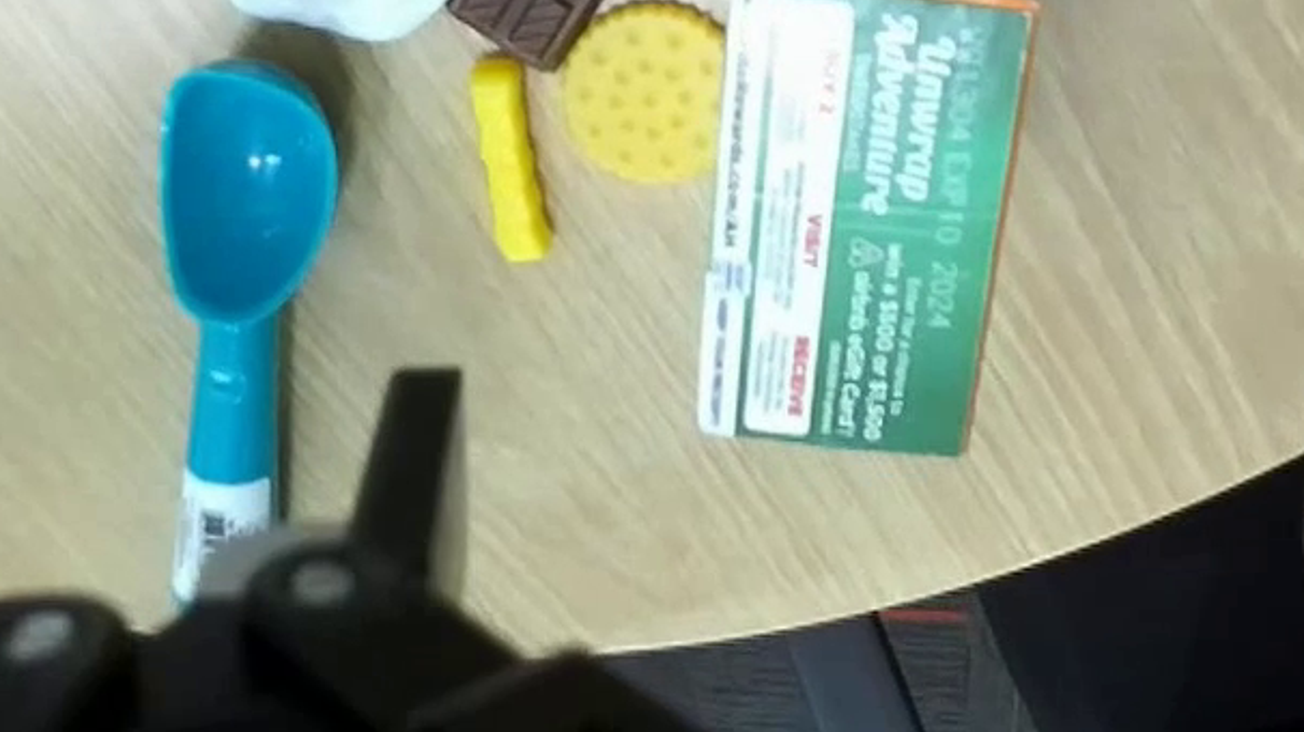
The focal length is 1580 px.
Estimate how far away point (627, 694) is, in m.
0.095
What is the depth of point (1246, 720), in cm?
76.0
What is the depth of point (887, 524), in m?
0.445
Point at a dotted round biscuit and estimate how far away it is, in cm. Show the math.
Position in the image: (640, 76)
Edges: (632, 180), (649, 2)
Apparent size = √((649 - 632)² + (180 - 2)²) = 179 px
True size ≈ 4.6 cm
Distance from the camera = focal length · true size / apparent size = 1580 · 4.6 / 179 = 40.6 cm
